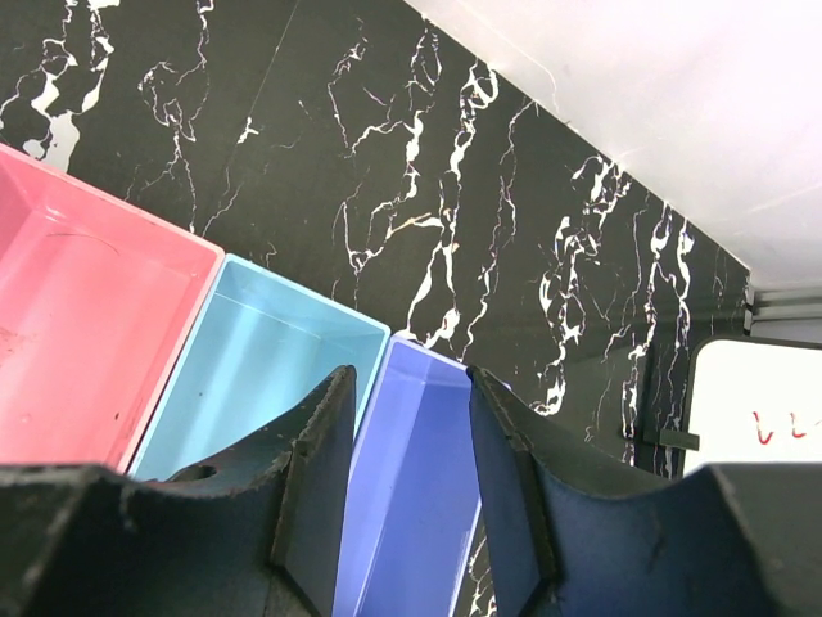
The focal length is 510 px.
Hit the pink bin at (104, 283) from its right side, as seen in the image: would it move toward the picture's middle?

no

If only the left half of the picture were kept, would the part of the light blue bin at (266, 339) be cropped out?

no

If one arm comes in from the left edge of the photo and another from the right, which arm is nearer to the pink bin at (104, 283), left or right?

left

